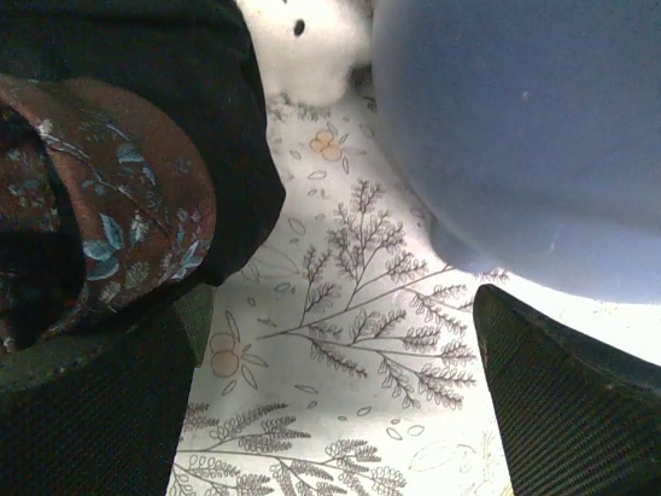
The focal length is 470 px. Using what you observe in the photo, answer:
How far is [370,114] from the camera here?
23.7 centimetres

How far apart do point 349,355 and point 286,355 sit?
0.03 m

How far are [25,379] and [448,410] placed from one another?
164 mm

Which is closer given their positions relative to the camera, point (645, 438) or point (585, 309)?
point (645, 438)

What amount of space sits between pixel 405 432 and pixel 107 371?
0.456ft

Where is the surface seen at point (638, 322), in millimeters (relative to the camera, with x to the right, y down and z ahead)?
(144, 35, 212)

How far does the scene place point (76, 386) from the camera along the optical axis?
0.08 meters

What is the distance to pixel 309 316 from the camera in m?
0.21

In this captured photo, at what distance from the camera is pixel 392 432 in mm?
194

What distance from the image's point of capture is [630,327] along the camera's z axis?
8.32 inches

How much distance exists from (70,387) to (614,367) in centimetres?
9.3

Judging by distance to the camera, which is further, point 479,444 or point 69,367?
point 479,444

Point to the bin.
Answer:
(565,100)

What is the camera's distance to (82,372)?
80 mm

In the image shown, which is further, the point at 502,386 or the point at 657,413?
the point at 502,386

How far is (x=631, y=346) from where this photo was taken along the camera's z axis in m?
0.21

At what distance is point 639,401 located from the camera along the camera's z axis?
6.5 centimetres

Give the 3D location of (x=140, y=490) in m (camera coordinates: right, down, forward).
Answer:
(-0.042, 0.054, 0.106)
